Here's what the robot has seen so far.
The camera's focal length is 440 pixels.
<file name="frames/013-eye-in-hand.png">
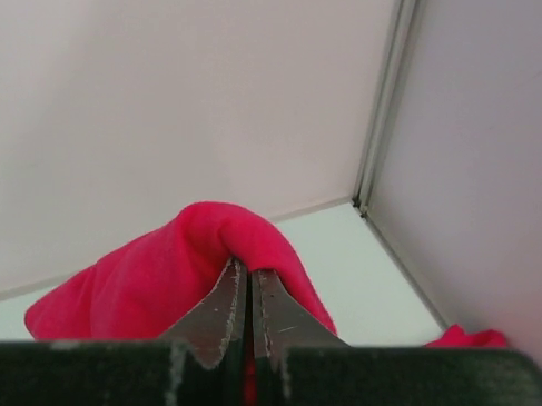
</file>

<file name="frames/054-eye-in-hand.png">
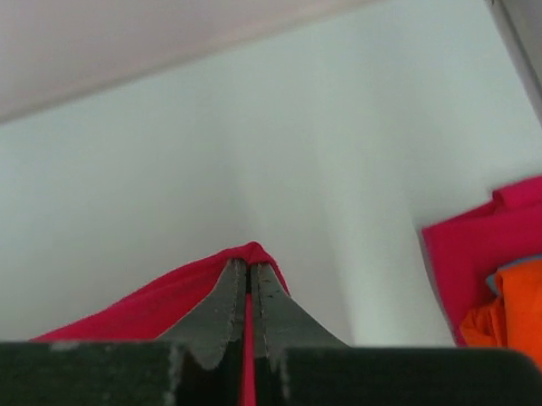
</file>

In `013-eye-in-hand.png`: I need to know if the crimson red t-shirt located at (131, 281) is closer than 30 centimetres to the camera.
Yes
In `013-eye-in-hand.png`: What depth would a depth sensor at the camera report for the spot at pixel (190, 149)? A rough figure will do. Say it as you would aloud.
Sixty-five centimetres
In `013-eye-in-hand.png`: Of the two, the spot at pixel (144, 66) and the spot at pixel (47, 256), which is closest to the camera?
The spot at pixel (144, 66)
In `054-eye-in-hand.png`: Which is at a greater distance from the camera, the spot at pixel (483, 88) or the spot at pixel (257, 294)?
The spot at pixel (483, 88)
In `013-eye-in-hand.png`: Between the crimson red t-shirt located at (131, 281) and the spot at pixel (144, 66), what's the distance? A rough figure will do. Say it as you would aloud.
Forty-five centimetres
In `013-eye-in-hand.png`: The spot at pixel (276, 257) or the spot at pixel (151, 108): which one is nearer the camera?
The spot at pixel (276, 257)
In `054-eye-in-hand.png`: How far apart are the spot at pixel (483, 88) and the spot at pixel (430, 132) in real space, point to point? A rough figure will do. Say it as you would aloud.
Nine centimetres
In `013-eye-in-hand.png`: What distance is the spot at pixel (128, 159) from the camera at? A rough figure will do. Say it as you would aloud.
Sixty-two centimetres
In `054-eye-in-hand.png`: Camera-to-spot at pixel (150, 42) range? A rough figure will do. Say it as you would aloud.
Sixty-four centimetres
